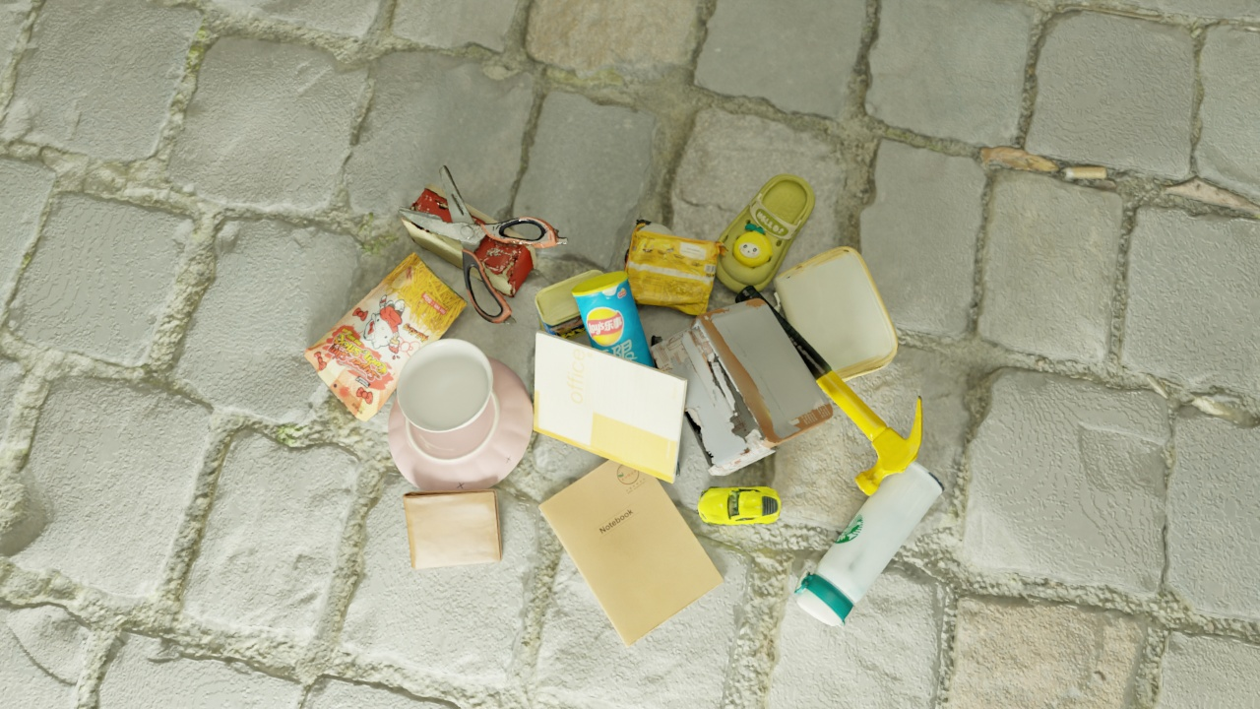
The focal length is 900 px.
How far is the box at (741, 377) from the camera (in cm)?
109.7
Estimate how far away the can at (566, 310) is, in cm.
117.4
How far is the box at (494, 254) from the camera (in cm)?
119.2
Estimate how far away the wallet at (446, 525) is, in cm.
111.9
